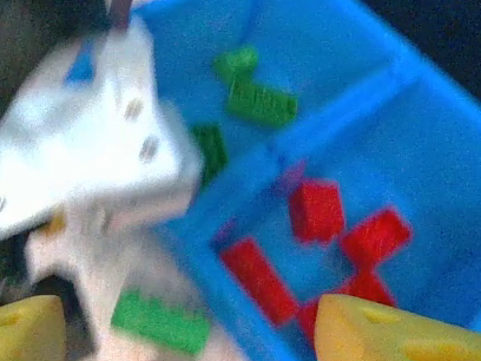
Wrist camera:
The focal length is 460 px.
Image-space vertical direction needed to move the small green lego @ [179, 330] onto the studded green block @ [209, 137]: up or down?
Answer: Up
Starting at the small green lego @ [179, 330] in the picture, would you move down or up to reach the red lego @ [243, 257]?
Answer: Up
